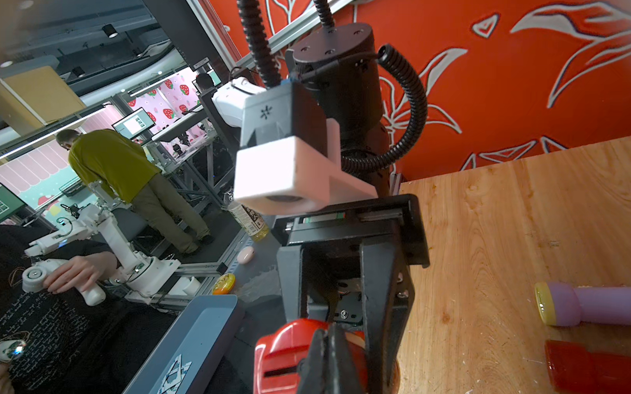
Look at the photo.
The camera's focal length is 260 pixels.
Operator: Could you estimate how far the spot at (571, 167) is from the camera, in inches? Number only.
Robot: 18.0
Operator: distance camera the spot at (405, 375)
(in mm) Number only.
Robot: 354
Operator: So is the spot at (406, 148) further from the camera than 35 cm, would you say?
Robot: Nope
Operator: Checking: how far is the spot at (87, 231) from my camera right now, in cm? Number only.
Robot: 83.4
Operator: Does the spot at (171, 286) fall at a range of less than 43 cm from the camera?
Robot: Nope
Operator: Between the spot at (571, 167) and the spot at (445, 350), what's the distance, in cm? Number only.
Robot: 39.8
